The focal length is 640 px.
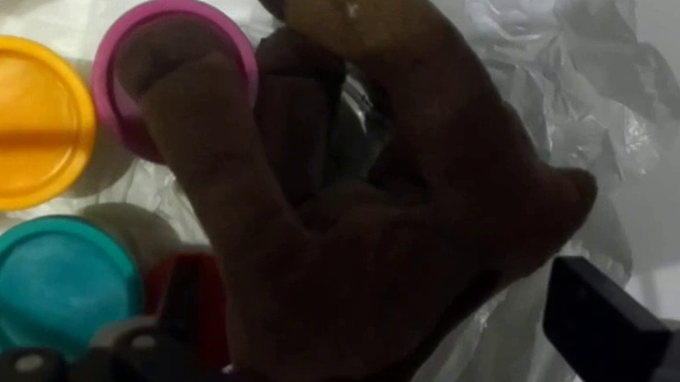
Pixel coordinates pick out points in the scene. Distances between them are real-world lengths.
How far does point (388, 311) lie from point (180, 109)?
0.074 meters

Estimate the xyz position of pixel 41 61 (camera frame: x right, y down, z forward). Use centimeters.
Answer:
(-8.5, -3.7, 17.4)

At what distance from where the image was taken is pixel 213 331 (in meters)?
0.214

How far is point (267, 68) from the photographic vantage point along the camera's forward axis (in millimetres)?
195

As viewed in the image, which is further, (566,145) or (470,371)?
(470,371)

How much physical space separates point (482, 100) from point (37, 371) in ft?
0.397

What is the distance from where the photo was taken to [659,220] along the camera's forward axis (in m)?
0.329

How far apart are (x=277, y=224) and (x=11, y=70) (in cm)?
9.0

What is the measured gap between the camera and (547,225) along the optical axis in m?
0.173

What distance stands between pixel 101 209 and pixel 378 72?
0.405 ft

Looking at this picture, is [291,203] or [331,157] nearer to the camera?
[291,203]

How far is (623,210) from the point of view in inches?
12.62

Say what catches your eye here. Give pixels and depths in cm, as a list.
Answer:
- brown deer plush toy (341, 281): 16.1 cm

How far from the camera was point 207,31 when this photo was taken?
7.18 inches

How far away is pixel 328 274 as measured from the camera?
0.161 meters

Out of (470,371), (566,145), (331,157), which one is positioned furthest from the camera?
(470,371)

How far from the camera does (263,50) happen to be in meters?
0.198

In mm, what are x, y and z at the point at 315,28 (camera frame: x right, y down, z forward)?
(-7, -44, 175)
